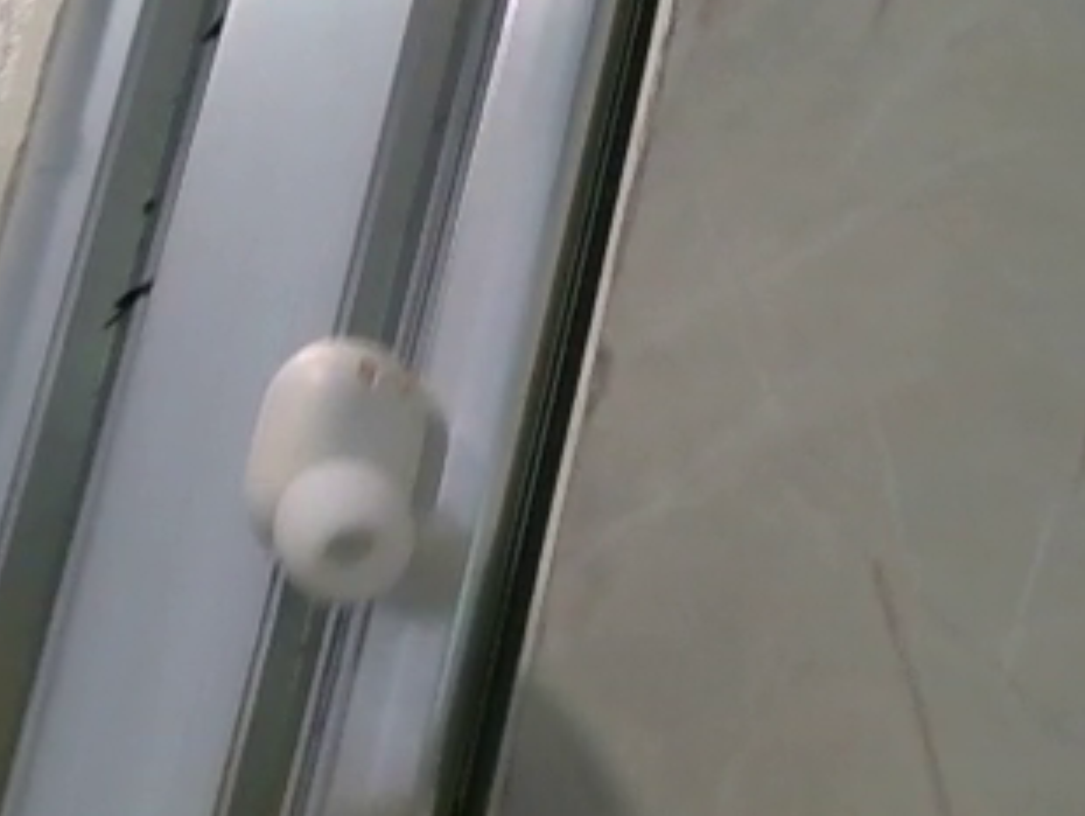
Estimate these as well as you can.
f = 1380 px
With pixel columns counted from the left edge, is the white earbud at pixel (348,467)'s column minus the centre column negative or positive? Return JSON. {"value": "negative"}
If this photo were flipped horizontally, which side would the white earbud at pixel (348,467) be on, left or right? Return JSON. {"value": "right"}
